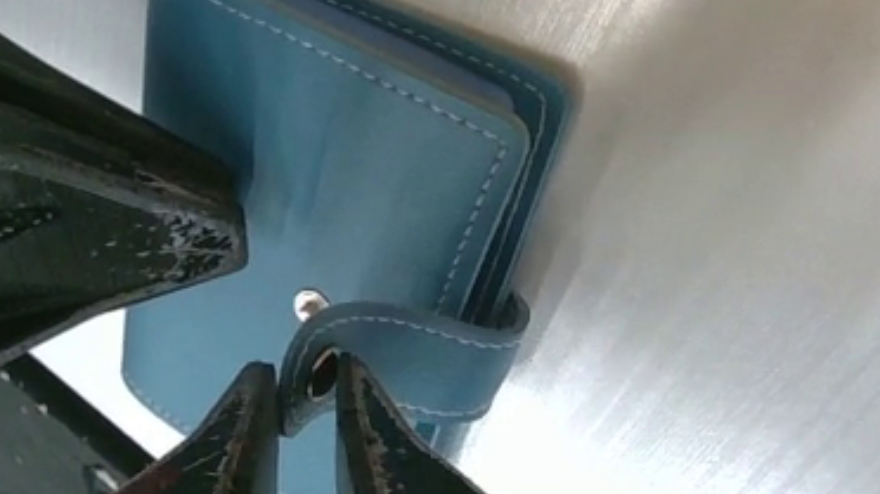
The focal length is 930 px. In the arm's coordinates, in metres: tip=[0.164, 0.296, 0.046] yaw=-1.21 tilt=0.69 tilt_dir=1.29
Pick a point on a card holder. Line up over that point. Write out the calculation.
Card holder: pixel (386, 140)
Where the gripper would land: (380, 317)
Error right in the picture ≈ 0.000 m
Error up in the picture ≈ 0.035 m
Picture right, in the arm's axes = (cos(yaw), sin(yaw)) = (cos(-1.21), sin(-1.21)) = (0.353, -0.936)
Picture up, in the arm's axes = (-sin(yaw), cos(yaw)) = (0.936, 0.353)
Move = error right × picture right + error up × picture up = 0.000 × (0.353, -0.936) + 0.035 × (0.936, 0.353) = (0.033, 0.012) m
New position = tip + move = (0.164, 0.296) + (0.033, 0.012) = (0.197, 0.308) m
Length of the move = √(0.033² + 0.012²) = 0.035 m
Lined up already (within 0.02 m)? 0.035 ≥ 0.02, so no
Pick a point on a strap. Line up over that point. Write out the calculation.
Strap: pixel (443, 365)
Where the gripper would land: (380, 317)
Error right in the picture ≈ 0.015 m
Error up in the picture ≈ -0.002 m
Picture right, in the arm's axes = (cos(yaw), sin(yaw)) = (cos(-1.21), sin(-1.21)) = (0.353, -0.936)
Picture up, in the arm's axes = (-sin(yaw), cos(yaw)) = (0.936, 0.353)
Move = error right × picture right + error up × picture up = 0.015 × (0.353, -0.936) + (-0.002) × (0.936, 0.353) = (0.003, -0.015) m
New position = tip + move = (0.164, 0.296) + (0.003, -0.015) = (0.167, 0.281) m
Length of the move = √(0.003² + (-0.015)²) = 0.015 m
Lined up already (within 0.02 m)? 0.015 < 0.02, so yes
